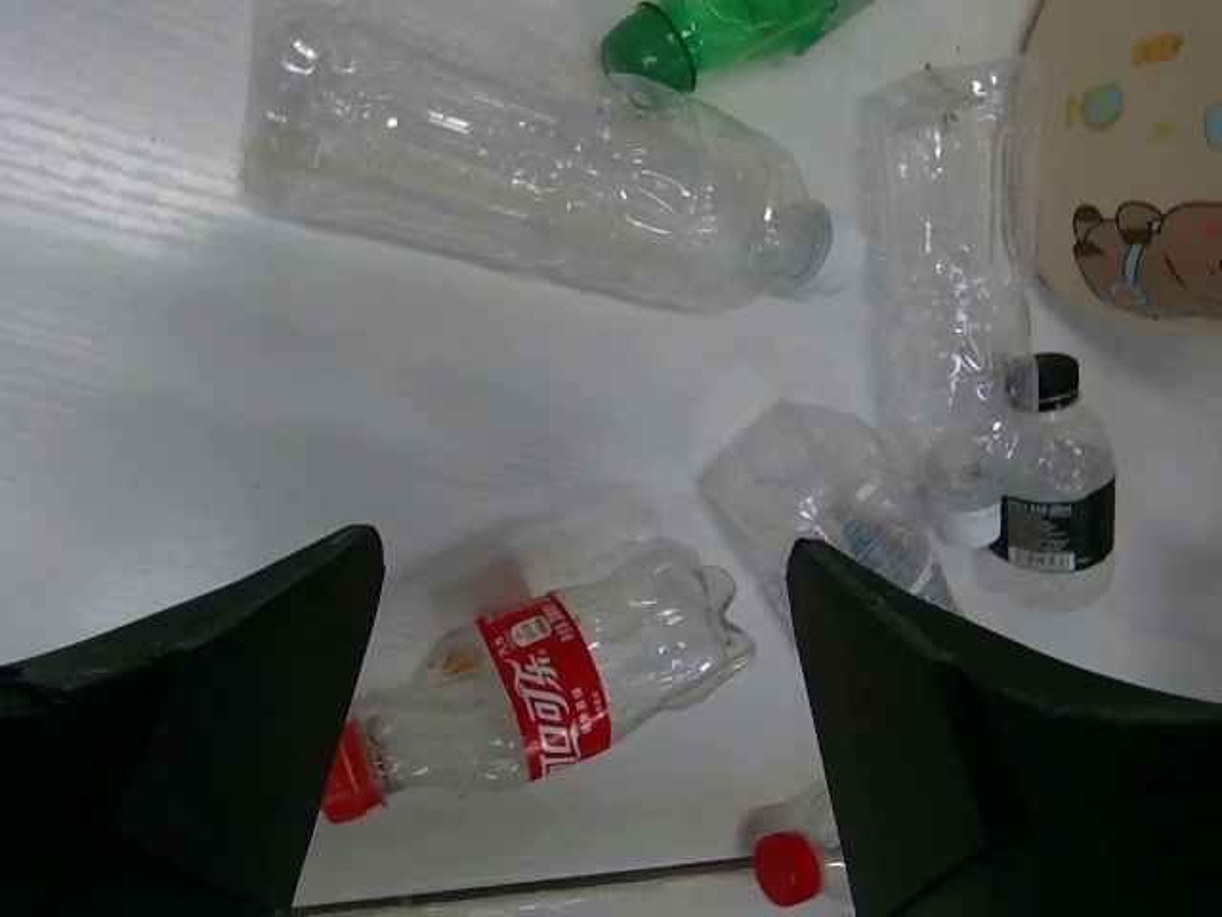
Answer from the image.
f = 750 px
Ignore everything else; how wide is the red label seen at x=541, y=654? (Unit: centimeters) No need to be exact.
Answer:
About 3 centimeters, judging by the image.
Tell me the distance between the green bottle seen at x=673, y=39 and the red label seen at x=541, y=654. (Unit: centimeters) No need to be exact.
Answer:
About 21 centimeters apart.
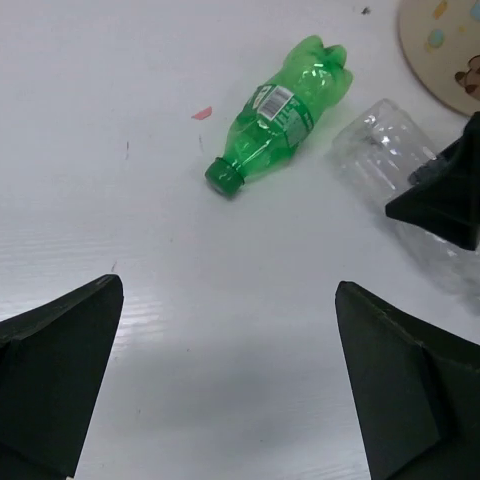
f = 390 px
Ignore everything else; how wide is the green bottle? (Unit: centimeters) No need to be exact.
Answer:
About 6 centimeters, judging by the image.
